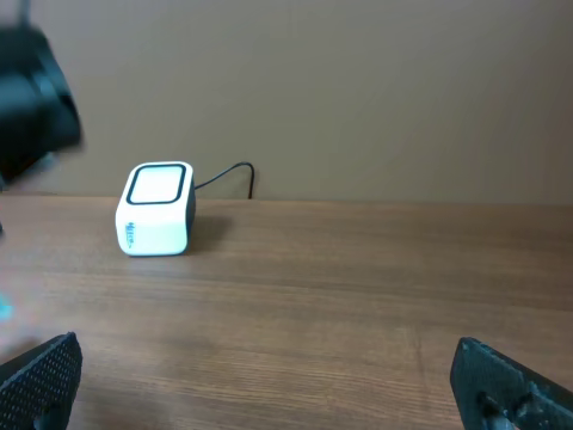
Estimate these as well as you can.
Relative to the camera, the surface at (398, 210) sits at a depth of 59 centimetres.
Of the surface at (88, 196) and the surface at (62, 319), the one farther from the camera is the surface at (88, 196).
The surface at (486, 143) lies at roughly 57 centimetres from the camera.
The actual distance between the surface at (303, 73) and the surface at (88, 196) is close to 43 centimetres.
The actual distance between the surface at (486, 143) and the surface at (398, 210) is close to 16 centimetres.
